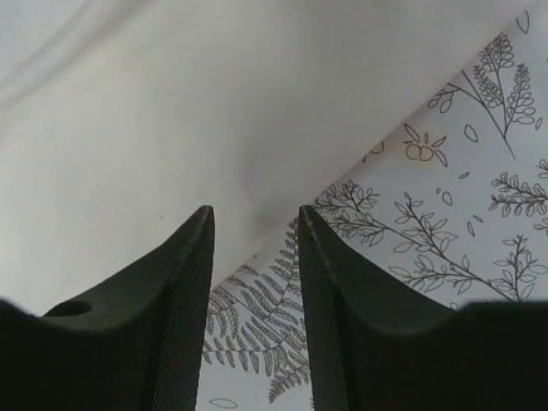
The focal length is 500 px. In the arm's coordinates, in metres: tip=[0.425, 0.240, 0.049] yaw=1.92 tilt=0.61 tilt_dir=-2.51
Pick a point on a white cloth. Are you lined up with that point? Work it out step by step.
White cloth: pixel (146, 68)
Spot straight below the gripper: (271, 182)
Offset right in the image ≈ -0.045 m
Offset up in the image ≈ 0.040 m
Image right, in the arm's axes = (cos(yaw), sin(yaw)) = (cos(1.92), sin(1.92)) = (-0.342, 0.940)
Image up, in the arm's axes = (-sin(yaw), cos(yaw)) = (-0.940, -0.342)
Move = offset right × image right + offset up × image up = -0.045 × (-0.342, 0.940) + 0.040 × (-0.940, -0.342) = (-0.022, -0.056) m
Target = tip + move = (0.425, 0.240) + (-0.022, -0.056) = (0.403, 0.184) m
Length of the move = √((-0.022)² + (-0.056)²) = 0.060 m
Lined up (within 0.02 m)? 0.060 ≥ 0.02, so no
